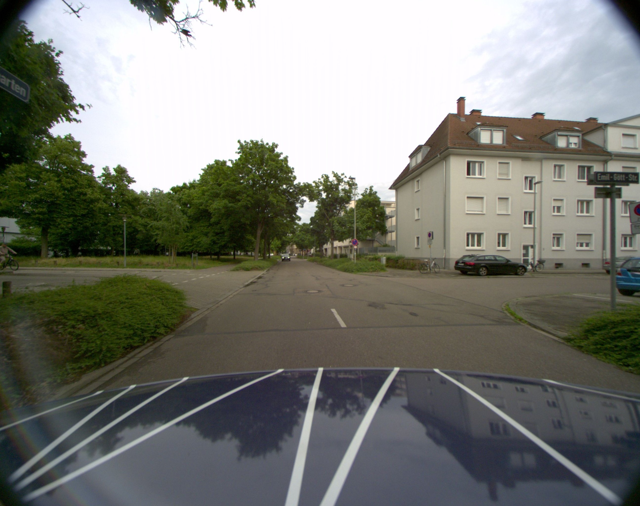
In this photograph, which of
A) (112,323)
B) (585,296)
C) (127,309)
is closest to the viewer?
(112,323)

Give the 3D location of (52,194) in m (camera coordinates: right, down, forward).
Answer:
(-22.59, -5.16, 18.89)

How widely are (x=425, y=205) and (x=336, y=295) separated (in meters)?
18.4

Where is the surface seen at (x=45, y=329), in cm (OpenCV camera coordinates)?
(-374, 101, 305)

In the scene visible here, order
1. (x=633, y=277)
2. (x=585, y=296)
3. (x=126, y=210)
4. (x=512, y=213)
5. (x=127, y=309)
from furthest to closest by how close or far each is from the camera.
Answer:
(x=126, y=210)
(x=512, y=213)
(x=585, y=296)
(x=633, y=277)
(x=127, y=309)

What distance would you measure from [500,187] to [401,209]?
10.2 m

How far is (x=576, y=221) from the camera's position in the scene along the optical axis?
2022cm

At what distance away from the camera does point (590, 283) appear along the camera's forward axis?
492 inches

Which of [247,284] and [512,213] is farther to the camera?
[512,213]

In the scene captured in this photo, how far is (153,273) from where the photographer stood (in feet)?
51.6

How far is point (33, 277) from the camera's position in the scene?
12242 millimetres

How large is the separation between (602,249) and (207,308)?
106ft

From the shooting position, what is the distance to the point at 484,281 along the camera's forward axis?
13.6 m

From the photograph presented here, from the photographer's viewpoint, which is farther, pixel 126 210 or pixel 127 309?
pixel 126 210

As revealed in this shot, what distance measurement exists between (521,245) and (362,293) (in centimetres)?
1932

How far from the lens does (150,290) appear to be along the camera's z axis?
18.8 feet

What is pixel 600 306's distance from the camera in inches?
282

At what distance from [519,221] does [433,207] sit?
22.8 feet

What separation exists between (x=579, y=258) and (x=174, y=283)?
105 ft

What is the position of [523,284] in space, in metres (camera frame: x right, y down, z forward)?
(11.03, 1.57, 12.25)

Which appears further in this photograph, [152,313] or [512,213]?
[512,213]

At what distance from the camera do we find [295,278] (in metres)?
14.7

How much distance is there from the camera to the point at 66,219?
66.4 ft
